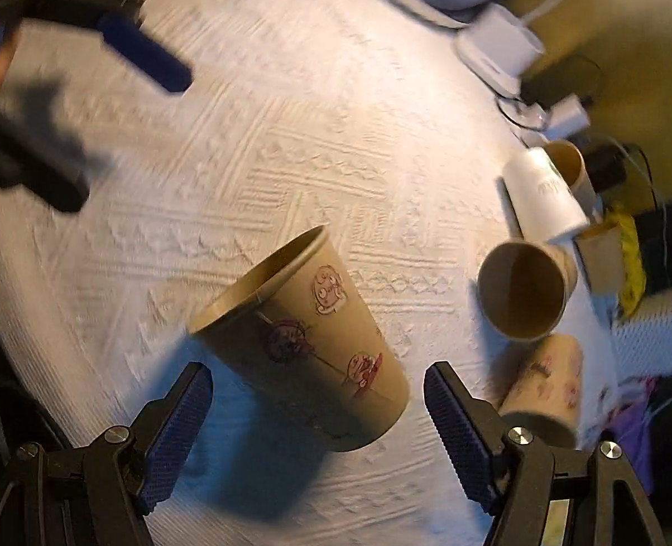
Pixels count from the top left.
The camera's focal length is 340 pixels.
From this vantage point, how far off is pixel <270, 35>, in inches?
Around 8.5 inches.
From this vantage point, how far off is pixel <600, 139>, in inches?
Around 12.8 inches.
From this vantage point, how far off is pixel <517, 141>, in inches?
Around 13.5 inches.
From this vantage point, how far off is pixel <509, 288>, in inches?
Around 10.4 inches.
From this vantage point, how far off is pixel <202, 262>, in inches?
Around 6.6 inches.
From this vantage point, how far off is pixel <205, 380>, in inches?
Around 4.3 inches.
